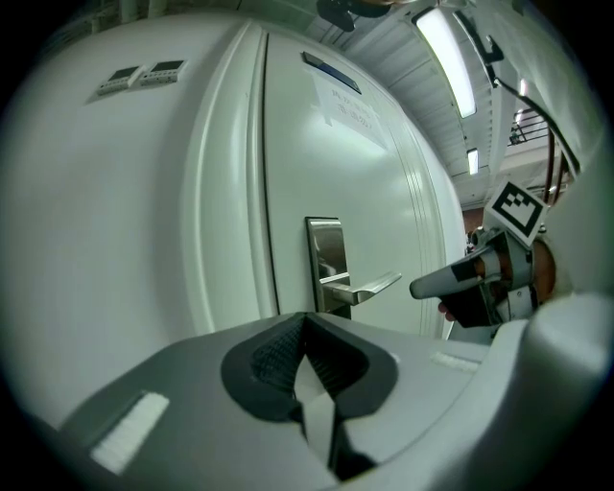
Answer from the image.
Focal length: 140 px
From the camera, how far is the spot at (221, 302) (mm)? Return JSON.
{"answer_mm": 143}
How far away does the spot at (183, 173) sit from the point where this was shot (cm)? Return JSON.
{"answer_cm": 12.6}
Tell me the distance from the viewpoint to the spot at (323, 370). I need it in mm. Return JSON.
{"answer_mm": 81}
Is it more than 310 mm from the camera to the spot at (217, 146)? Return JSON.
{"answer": false}
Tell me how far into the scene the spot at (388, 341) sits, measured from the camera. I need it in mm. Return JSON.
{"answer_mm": 59}
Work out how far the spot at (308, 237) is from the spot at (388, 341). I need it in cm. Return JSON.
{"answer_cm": 17.8}
